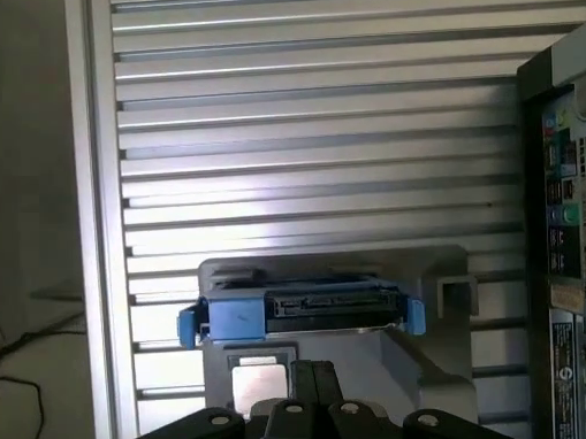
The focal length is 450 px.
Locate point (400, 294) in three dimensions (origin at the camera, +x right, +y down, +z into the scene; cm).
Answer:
(5.1, 3.6, 21.8)

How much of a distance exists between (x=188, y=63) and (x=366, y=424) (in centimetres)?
33.7

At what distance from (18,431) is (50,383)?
16.2 centimetres

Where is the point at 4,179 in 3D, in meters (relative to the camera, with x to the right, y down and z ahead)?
(-0.775, -0.107, 1.185)

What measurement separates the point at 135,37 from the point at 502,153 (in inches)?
12.36

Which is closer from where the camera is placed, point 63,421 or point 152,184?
point 152,184

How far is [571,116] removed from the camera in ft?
1.051

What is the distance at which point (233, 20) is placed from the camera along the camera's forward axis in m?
0.372

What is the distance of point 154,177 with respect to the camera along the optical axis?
369 mm

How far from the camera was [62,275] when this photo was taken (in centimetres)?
118.1

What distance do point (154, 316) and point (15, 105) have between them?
1.109m

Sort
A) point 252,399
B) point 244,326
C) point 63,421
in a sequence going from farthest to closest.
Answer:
point 63,421, point 252,399, point 244,326

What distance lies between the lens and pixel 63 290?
3.874ft

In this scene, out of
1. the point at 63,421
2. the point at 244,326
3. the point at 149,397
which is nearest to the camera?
the point at 244,326

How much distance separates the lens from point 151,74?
1.215 feet

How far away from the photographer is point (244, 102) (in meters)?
0.371

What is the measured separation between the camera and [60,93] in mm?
1191

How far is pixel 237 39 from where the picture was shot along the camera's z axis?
0.371 metres

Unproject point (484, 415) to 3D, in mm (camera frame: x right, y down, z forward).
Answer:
(157, 162, 369)

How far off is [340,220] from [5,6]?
4.272 ft

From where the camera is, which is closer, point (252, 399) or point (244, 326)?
point (244, 326)

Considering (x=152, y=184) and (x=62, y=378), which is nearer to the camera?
(x=152, y=184)

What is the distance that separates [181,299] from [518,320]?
0.277 meters
